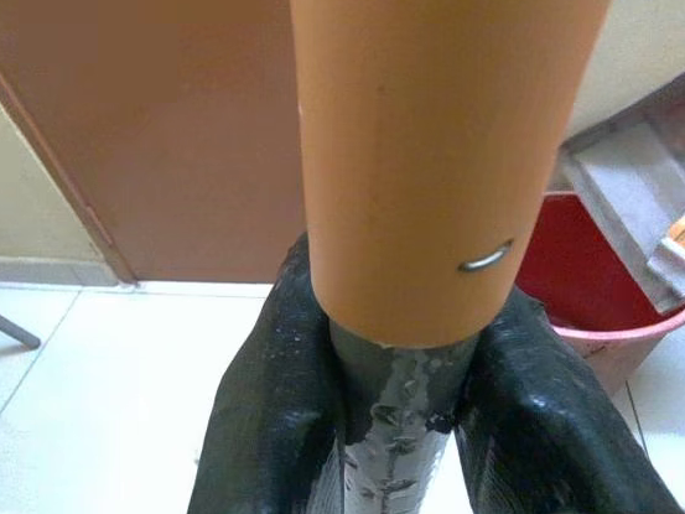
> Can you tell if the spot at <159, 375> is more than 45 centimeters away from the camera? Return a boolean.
true
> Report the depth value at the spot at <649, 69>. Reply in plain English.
61.1 centimeters.
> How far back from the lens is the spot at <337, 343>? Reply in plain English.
6.7 centimeters, roughly.
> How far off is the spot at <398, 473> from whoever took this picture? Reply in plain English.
Looks like 8.5 centimeters.
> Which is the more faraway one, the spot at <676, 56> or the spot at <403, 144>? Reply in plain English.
The spot at <676, 56>, I'd say.
